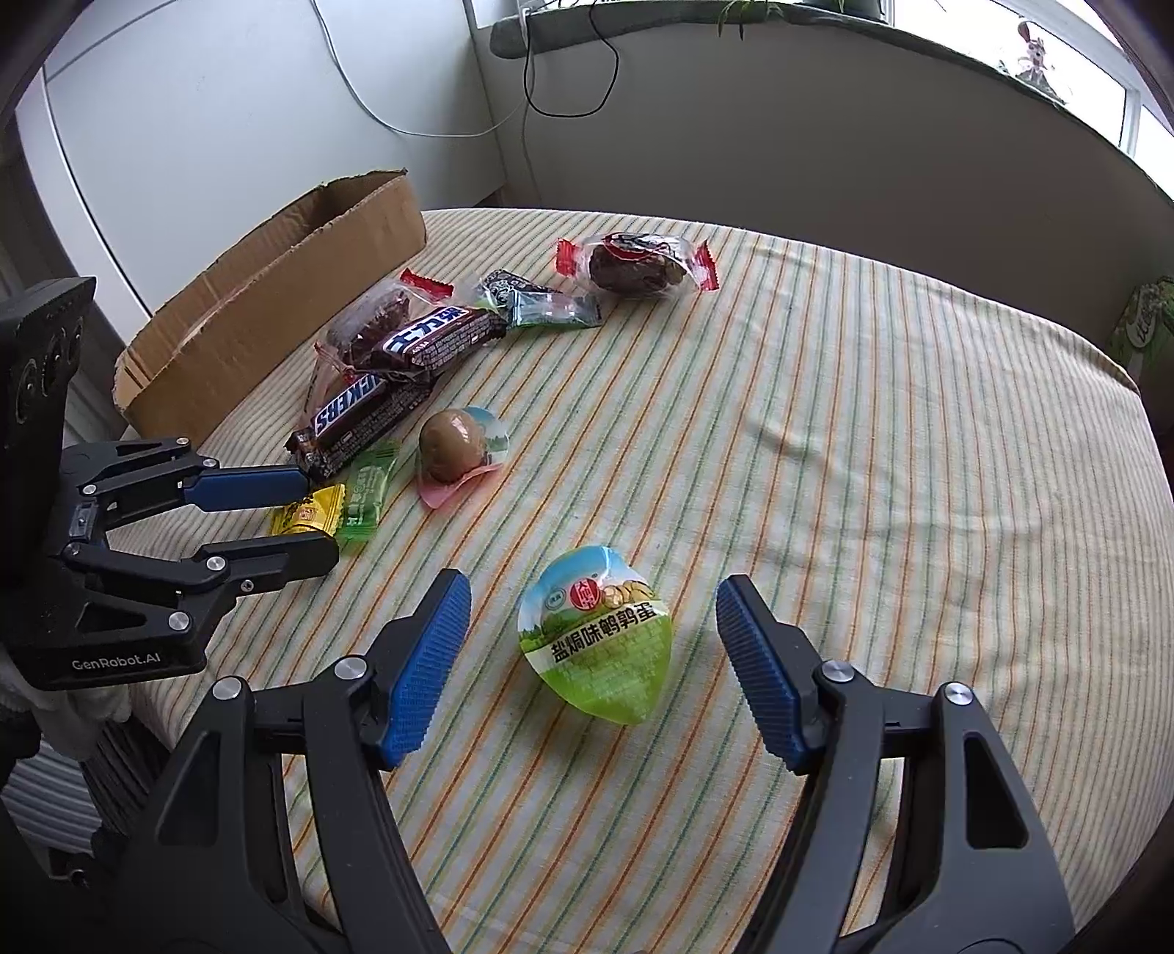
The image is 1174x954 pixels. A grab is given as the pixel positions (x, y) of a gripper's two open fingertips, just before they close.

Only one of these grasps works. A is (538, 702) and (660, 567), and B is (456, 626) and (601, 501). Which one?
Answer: A

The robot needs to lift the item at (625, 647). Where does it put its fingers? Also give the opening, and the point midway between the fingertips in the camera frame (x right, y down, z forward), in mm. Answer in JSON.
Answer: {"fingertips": [[522, 709], [678, 568]], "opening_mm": 62, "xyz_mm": [4, 50, 123]}

